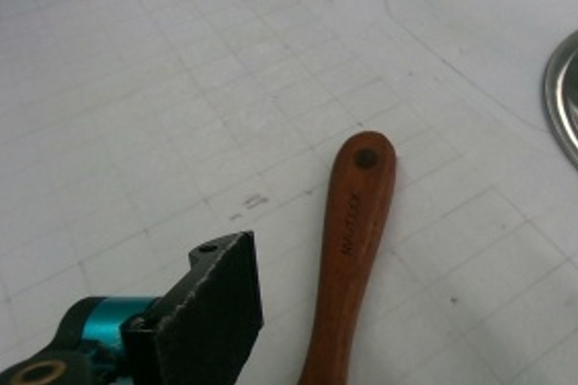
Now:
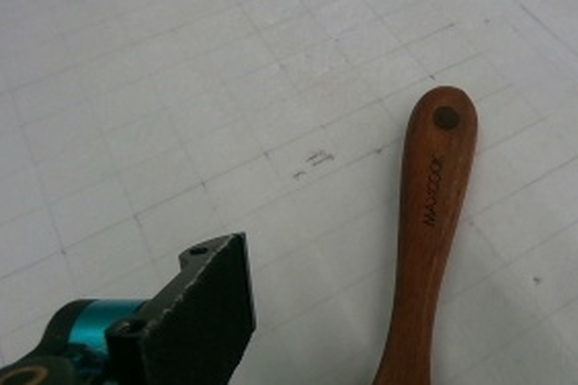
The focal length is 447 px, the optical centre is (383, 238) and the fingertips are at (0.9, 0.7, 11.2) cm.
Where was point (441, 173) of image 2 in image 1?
[359, 207]
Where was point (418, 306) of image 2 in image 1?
[333, 328]
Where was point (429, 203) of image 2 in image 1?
[347, 234]
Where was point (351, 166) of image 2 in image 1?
[284, 207]
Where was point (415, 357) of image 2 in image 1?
[329, 375]
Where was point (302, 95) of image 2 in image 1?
[241, 146]
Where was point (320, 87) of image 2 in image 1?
[258, 138]
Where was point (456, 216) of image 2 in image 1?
[373, 245]
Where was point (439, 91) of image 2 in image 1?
[362, 135]
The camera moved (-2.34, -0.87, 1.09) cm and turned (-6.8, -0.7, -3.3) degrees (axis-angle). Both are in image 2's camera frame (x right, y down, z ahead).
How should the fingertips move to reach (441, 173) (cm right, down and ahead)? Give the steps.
Same point in image 1: (359, 207)
Lens distortion: small
Corrected for the turn = (359, 207) rotated by (6.8, 0.7, 3.3) degrees = (368, 152)
Parallax in x = 368 - 441 = -73 px
Pixels from centre = 368 - 383 = -15 px
Depth = (focal length · move right - pixels from centre · move ahead) / parallax = (447 · (-2.34) - (-15) · 1.09) / (-73) = (-1045.98 - (-16.35)) / (-73) = -1029.63 / (-73) = 14.1 cm
Right of the camera = (x - centre x) · depth / focal length = (441 - 383) · 14.1 / 447 = 1.8 cm
Down from the camera = (y - centre y) · depth / focal length = (173 - 238) · 14.1 / 447 = -2.1 cm
Offset = (right, down, depth) - fingertips = (1.8, -2.1, 14.1) - (0.9, 0.7, 11.2) = (0.9, -2.8, 2.9) cm
Is that point where the fingertips would close? no
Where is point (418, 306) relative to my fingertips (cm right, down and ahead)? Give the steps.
Same point in image 1: (333, 328)
Lens distortion: small
Corrected for the turn = (333, 328) rotated by (6.8, 0.7, 3.3) degrees = (336, 271)
Parallax in x = 336 - 418 = -82 px
Pixels from centre = 336 - 383 = -47 px
Depth = (focal length · move right - pixels from centre · move ahead) / parallax = (447 · (-2.34) - (-47) · 1.09) / (-82) = (-1045.98 - (-51.23)) / (-82) = -994.75 / (-82) = 12.1 cm
Right of the camera = (x - centre x) · depth / focal length = (418 - 383) · 12.1 / 447 = 0.9 cm
Down from the camera = (y - centre y) · depth / focal length = (306 - 238) · 12.1 / 447 = 1.8 cm
Offset = (right, down, depth) - fingertips = (0.9, 1.8, 12.1) - (0.9, 0.7, 11.2) = (0.0, 1.1, 0.9) cm
Is that point where the fingertips would close? maybe
